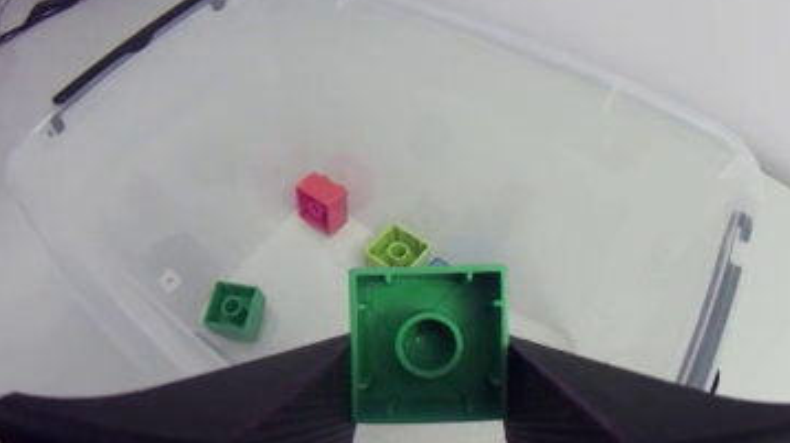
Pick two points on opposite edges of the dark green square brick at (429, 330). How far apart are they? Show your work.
Physical span ≈ 3.3 cm
Edges: (429, 267), (429, 422)
Apparent span = 422 - 267 = 155 px
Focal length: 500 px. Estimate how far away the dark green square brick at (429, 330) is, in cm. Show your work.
Depth = focal length · physical span / apparent span = 500 · 3.3 / 155 = 10.6 cm
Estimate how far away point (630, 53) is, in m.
0.43
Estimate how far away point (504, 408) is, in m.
0.09
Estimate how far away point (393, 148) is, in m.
0.29
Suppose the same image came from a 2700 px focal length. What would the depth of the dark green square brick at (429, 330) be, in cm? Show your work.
Depth = focal length · physical span / apparent span = 2700 · 3.3 / 155 = 57.5 cm
